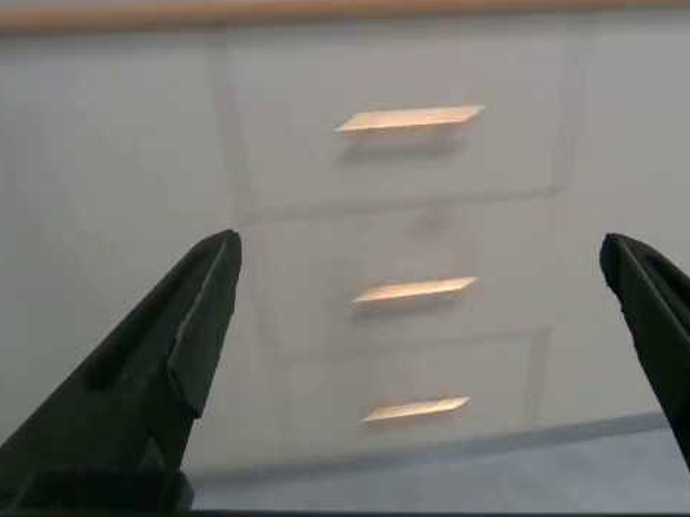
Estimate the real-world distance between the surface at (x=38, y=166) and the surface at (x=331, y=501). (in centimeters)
66.7
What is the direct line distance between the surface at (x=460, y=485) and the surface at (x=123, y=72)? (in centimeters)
79.1
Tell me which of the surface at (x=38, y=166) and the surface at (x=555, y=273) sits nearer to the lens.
surface at (x=38, y=166)
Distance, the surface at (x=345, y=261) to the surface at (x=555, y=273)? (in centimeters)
30.1
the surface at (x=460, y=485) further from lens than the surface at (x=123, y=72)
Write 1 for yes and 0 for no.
1
